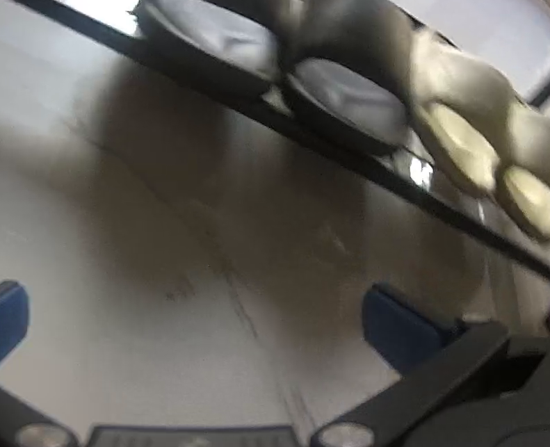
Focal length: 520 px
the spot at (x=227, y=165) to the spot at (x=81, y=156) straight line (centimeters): 10.7
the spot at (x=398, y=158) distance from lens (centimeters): 38.7
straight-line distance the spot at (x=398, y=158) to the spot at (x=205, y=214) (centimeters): 15.7
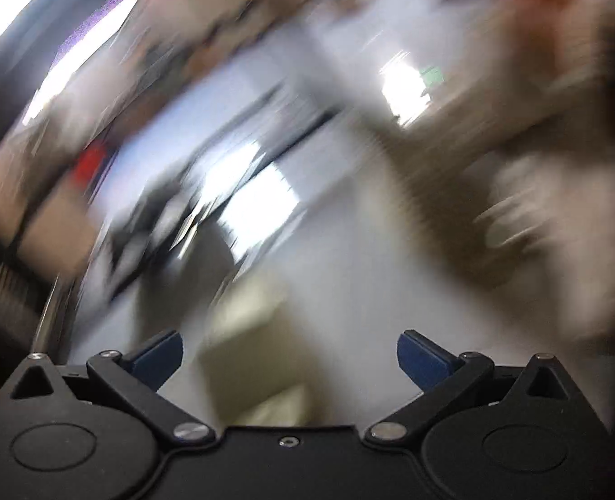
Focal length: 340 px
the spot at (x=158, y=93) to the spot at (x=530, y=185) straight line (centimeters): 301.1
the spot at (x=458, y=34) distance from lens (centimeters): 57.8
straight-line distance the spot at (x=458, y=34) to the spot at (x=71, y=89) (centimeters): 306.9
